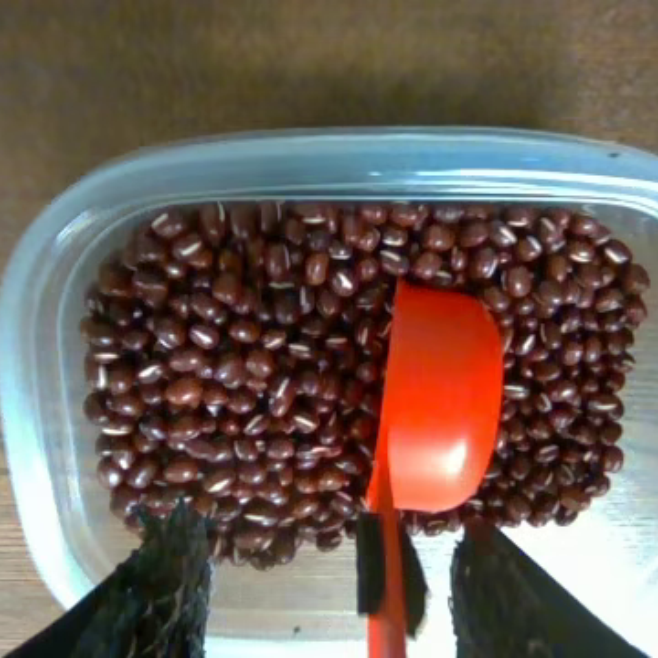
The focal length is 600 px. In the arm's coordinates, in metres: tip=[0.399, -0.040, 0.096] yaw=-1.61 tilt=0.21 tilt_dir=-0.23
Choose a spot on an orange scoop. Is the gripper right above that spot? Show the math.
Orange scoop: pixel (443, 381)
Going straight down, the gripper lands at: (330, 430)
Offset right in the picture: about 0.024 m
Offset up in the picture: about 0.014 m
Picture right, in the arm's axes = (cos(yaw), sin(yaw)) = (cos(-1.61), sin(-1.61)) = (-0.039, -0.999)
Picture up, in the arm's axes = (-sin(yaw), cos(yaw)) = (0.999, -0.039)
Move = offset right * picture right + offset up * picture up = 0.024 * (-0.039, -0.999) + 0.014 * (0.999, -0.039) = (0.013, -0.025) m
Target = tip + move = (0.399, -0.040) + (0.013, -0.025) = (0.412, -0.065) m
Length of the move = sqrt(0.013^2 + (-0.025)^2) = 0.028 m
Lined up (within 0.02 m)? 0.028 >= 0.02, so no
